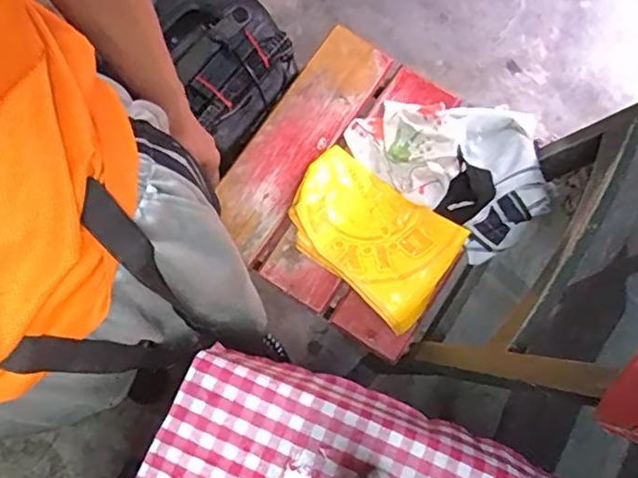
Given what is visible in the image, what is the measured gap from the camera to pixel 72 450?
114.4 cm

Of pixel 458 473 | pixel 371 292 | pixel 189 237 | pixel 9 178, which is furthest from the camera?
pixel 371 292

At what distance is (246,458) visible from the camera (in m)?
0.521

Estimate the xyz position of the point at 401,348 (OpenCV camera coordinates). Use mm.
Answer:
(118, 157, 806)

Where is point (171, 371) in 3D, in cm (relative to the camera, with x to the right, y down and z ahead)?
(-30.6, 27.5, 117.7)

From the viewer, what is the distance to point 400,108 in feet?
2.855

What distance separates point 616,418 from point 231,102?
2.094 ft

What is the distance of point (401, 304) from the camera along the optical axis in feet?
2.518

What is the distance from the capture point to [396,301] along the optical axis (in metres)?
0.763

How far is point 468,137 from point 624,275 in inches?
13.28

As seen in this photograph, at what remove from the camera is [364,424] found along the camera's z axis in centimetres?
52.7

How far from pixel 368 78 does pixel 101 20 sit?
20.84 inches

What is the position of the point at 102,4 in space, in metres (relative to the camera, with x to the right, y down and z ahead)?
(-0.154, -0.168, 0.415)

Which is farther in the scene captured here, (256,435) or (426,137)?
(426,137)

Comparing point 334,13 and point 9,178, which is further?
point 334,13

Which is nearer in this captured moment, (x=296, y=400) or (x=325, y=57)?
(x=296, y=400)

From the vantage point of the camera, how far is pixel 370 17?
4.731ft

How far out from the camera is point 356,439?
52.3 cm

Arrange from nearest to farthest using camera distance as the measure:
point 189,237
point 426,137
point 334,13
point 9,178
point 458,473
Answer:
point 9,178
point 189,237
point 458,473
point 426,137
point 334,13

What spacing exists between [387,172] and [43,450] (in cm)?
89.6

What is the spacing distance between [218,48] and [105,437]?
79.8cm

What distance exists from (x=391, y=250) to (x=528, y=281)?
1.837 ft

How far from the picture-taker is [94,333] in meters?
0.425
